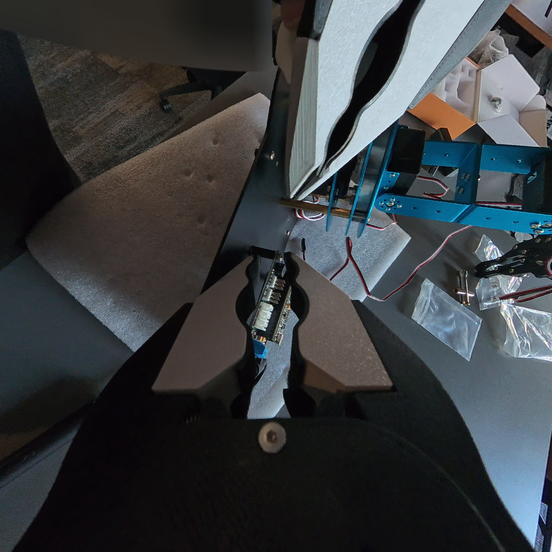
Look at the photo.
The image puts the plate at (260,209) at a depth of 15.2 cm.
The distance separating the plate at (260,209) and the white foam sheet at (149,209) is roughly 14.8 cm.
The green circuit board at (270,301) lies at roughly 15.3 cm from the camera.
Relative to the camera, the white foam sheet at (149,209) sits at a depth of 23.7 cm.
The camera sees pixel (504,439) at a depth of 26.5 cm.
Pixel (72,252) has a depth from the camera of 20.2 cm.
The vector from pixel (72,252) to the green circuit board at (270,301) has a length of 18.4 cm.
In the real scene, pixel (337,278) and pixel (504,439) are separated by 26.5 cm, point to point.
